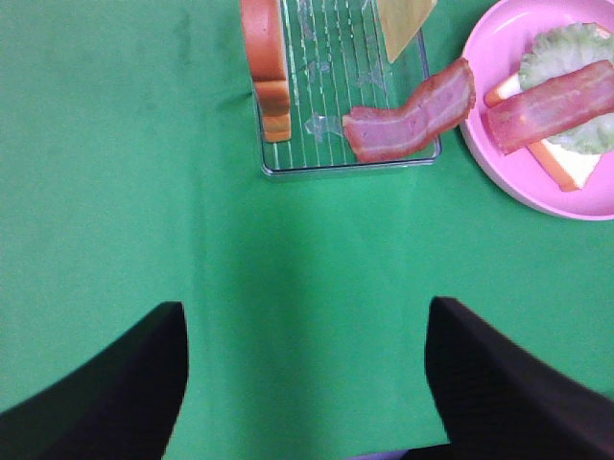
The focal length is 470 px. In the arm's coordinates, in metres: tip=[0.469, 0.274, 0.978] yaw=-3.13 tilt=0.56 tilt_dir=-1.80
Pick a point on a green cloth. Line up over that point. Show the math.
Green cloth: at (139, 203)
Where the gripper would land: (250, 306)
Offset right in the image ≈ -0.083 m
Offset up in the image ≈ 0.074 m
Image right, in the arm's axes = (cos(yaw), sin(yaw)) = (cos(-3.13), sin(-3.13)) = (-1.000, -0.012)
Image up, in the arm's axes = (-sin(yaw), cos(yaw)) = (0.012, -1.000)
Move = offset right · image right + offset up · image up = -0.083 · (-1.000, -0.012) + 0.074 · (0.012, -1.000) = (0.084, -0.073) m
Target = tip + move = (0.469, 0.274) + (0.084, -0.073) = (0.553, 0.201) m
Length of the move = √(0.084² + (-0.073)²) = 0.111 m
Already lined up (within 0.02 m)? 0.111 ≥ 0.02, so no
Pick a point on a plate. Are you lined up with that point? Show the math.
Plate: at (502, 35)
Where the gripper would land: (250, 306)
Offset right in the image ≈ 0.213 m
Offset up in the image ≈ 0.236 m
Image right, in the arm's axes = (cos(yaw), sin(yaw)) = (cos(-3.13), sin(-3.13)) = (-1.000, -0.012)
Image up, in the arm's axes = (-sin(yaw), cos(yaw)) = (0.012, -1.000)
Move = offset right · image right + offset up · image up = 0.213 · (-1.000, -0.012) + 0.236 · (0.012, -1.000) = (-0.210, -0.239) m
Target = tip + move = (0.469, 0.274) + (-0.210, -0.239) = (0.259, 0.035) m
Length of the move = √((-0.210)² + (-0.239)²) = 0.318 m
Lined up (within 0.02 m)? 0.318 ≥ 0.02, so no
